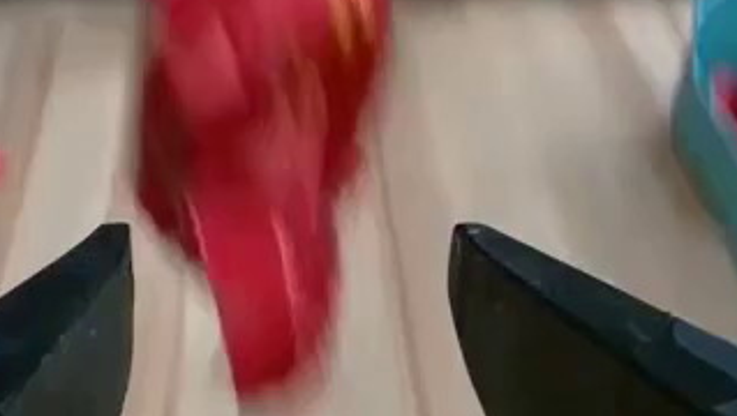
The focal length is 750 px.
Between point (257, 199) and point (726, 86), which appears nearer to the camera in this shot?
point (257, 199)

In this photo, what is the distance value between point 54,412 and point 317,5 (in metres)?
0.050

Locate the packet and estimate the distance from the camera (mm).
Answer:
(257, 72), 78 mm

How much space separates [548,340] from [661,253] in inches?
12.58

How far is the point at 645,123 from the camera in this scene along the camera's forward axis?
440 mm

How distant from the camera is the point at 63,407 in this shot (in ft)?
0.229

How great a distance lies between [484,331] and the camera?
10.1cm

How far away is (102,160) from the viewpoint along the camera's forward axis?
0.381 m

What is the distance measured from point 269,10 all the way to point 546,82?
394mm

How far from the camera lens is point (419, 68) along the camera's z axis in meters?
0.453

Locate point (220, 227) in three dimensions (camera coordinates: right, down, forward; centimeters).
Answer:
(-1.6, 0.2, 8.1)

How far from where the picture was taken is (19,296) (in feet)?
0.248

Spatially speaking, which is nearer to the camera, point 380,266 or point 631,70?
point 380,266

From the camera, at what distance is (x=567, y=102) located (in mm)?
446

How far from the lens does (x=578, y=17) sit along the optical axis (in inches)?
19.59

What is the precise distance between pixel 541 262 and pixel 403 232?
278 millimetres

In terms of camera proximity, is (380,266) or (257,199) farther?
(380,266)

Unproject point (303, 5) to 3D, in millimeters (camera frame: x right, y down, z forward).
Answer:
(-7, -22, 82)
